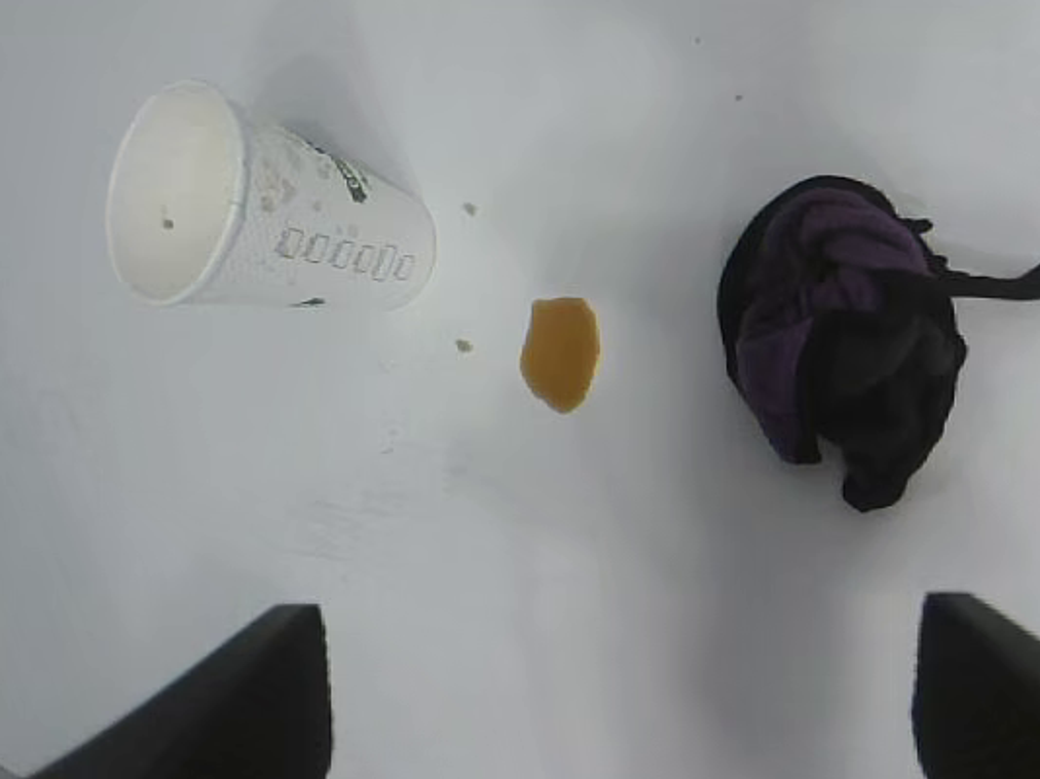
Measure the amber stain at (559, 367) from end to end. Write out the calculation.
Actual size ≈ 4.8 cm
Endpoints: (559, 298), (559, 411)
Size in pixels = 411 - 298 = 113 px
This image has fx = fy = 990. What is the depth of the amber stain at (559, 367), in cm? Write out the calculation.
Depth = focal length × actual size / size in pixels = 990 × 4.8 / 113 = 42.1 cm
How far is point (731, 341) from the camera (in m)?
0.359
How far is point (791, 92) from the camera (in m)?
0.375
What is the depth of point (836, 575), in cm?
34.7
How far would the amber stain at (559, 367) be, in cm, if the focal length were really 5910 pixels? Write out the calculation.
Depth = focal length × actual size / size in pixels = 5910 × 4.8 / 113 = 251.0 cm
